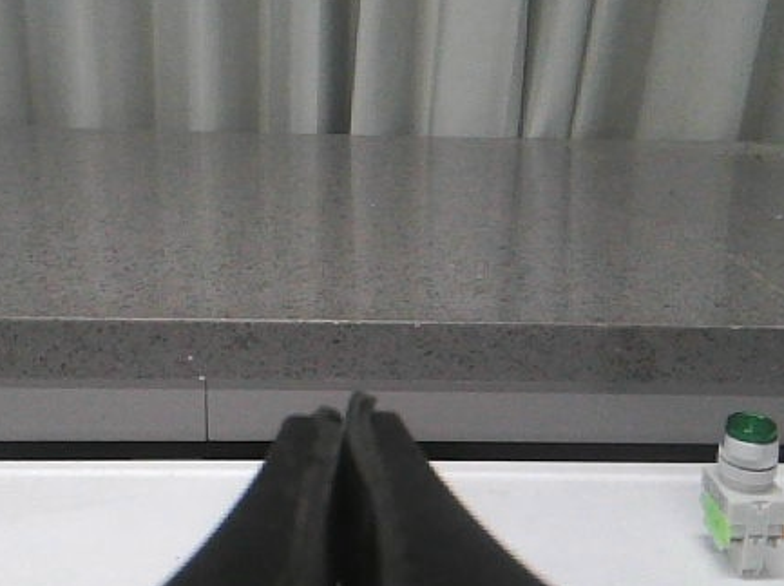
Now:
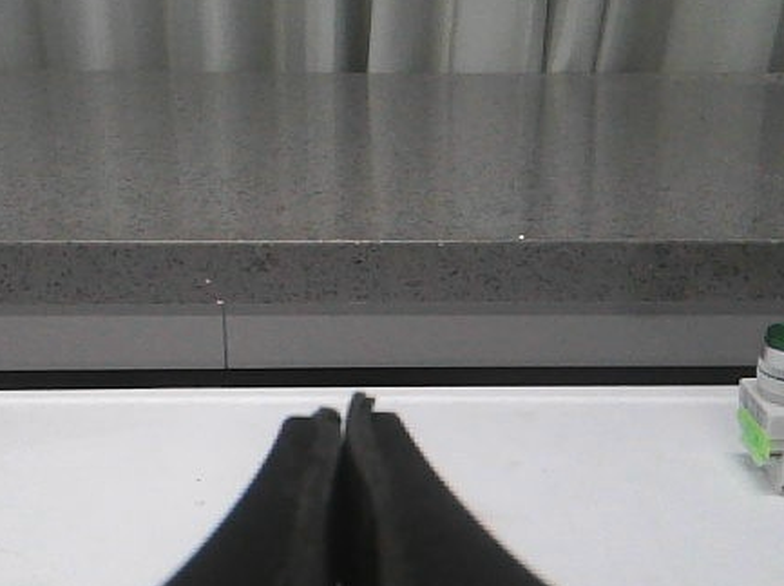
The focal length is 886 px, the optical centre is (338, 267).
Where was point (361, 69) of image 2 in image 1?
[343, 131]
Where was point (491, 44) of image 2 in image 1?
[470, 109]
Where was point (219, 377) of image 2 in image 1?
[200, 449]
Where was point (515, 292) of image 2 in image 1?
[488, 371]
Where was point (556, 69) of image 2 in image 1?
[532, 135]
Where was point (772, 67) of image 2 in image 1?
[741, 136]
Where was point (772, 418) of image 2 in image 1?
[732, 505]
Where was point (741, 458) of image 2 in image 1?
[704, 540]
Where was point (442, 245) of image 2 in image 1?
[418, 326]
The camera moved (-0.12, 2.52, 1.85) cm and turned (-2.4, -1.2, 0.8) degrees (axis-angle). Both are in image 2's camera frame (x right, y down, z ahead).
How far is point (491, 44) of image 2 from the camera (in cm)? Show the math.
Match in image 1: (470, 109)
Lens distortion: small
Without the rotation = (470, 109) rotated by (2.4, 1.2, -0.8) degrees = (488, 68)
Shift in y = 68 - 44 = 24 px
Pixels from centre = 68 - 267 = -199 px
Depth = (focal length * move down - pixels from centre * move ahead) / shift = (886 * 2.52 - (-199) * 1.85) / 24 = (2232.72 - (-368.15)) / 24 = 2600.87 / 24 = 108.4 cm
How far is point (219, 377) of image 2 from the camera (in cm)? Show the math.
Match in image 1: (200, 449)
Lens distortion: small
Without the rotation = (200, 449) rotated by (2.4, 1.2, -0.8) degrees = (222, 412)
Shift in y = 412 - 377 = 35 px
Pixels from centre = 412 - 267 = 145 px
Depth = (focal length * move down - pixels from centre * move ahead) / shift = (886 * 2.52 - 145 * 1.85) / 35 = (2232.72 - 268.25) / 35 = 1964.47 / 35 = 56.1 cm
